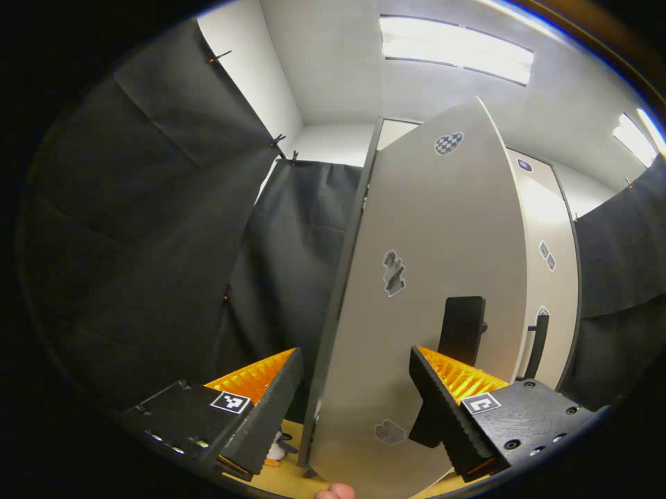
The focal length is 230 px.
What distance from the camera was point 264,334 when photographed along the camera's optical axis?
28.42 inches

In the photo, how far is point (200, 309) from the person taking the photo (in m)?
0.604

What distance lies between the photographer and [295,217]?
0.882 metres

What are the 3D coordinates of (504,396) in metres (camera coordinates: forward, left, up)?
(0.052, -0.070, -0.073)

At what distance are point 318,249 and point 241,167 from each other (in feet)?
1.615

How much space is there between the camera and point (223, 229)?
0.717 metres

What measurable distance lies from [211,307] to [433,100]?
2.578 metres

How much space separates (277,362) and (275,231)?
2.507 feet

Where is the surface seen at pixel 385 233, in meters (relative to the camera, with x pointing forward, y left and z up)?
(0.311, -0.075, 0.027)

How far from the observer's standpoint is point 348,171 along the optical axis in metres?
0.999

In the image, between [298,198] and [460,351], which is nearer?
[460,351]

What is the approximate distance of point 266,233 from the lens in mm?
837

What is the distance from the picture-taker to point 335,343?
30.4 centimetres

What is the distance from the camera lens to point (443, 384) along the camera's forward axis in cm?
8.3

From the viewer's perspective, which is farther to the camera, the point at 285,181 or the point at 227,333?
the point at 285,181

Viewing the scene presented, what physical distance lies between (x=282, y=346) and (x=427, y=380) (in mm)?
737

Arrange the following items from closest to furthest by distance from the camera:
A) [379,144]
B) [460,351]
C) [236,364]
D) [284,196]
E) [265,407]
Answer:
[265,407] → [460,351] → [379,144] → [236,364] → [284,196]
